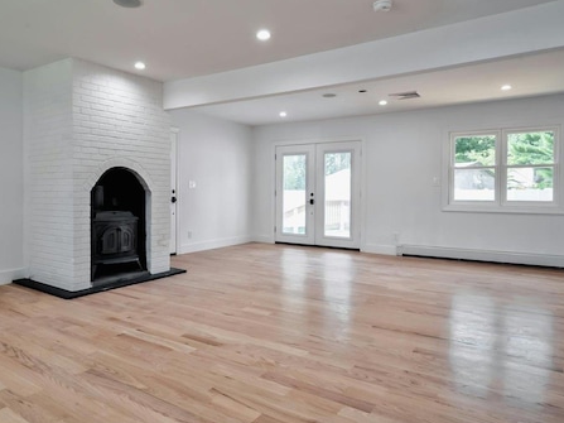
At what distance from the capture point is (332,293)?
4.64 meters

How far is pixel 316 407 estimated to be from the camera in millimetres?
2244

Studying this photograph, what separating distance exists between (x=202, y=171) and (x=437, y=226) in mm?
4182

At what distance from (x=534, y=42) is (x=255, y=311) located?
3.18 metres

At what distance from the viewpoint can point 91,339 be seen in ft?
9.95

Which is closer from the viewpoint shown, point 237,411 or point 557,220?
point 237,411

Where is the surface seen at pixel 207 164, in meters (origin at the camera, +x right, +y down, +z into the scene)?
(-1.42, -0.88, 7.60)

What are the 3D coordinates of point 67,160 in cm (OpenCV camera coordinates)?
(-238, -56, 430)

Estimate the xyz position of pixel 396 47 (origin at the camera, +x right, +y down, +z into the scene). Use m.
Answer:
(1.03, -1.50, 3.87)

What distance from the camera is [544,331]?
366cm

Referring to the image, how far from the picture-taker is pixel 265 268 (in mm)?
6000

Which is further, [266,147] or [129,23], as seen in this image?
[266,147]

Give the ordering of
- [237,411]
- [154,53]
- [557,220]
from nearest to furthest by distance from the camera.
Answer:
[237,411], [154,53], [557,220]

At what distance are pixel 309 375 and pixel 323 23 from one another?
2755 mm

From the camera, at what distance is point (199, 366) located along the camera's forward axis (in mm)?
2654

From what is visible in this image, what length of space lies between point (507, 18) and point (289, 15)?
1.73m

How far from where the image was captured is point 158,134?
5.30 metres

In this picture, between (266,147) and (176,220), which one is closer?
(176,220)

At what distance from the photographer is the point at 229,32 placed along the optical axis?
3605 millimetres

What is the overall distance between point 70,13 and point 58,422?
2.94m

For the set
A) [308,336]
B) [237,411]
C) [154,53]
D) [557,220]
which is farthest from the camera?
[557,220]

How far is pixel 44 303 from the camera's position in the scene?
12.8 feet

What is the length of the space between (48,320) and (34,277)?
1632 millimetres
